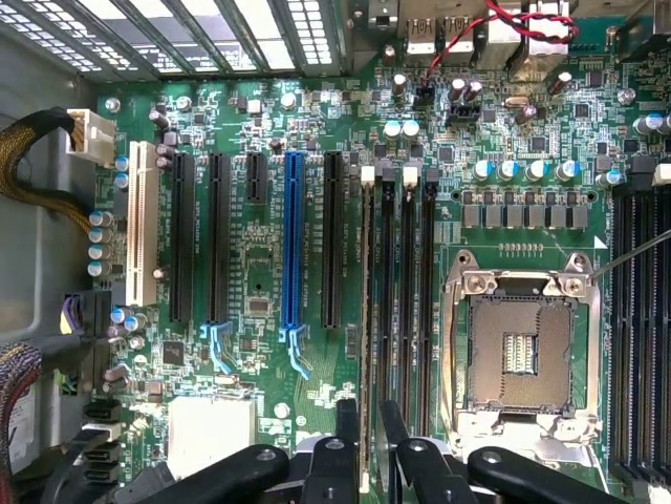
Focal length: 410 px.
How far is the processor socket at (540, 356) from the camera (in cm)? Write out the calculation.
Real size: about 7.8 cm
Edges: (441, 353), (599, 358)
Size in pixels = sqrt((599 - 441)^2 + (358 - 353)^2) = 158 px
Depth = focal length * real size / size in pixels = 410 * 7.8 / 158 = 20.2 cm
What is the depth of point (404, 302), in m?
0.21
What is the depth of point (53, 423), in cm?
21.9
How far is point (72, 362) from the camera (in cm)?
17.4
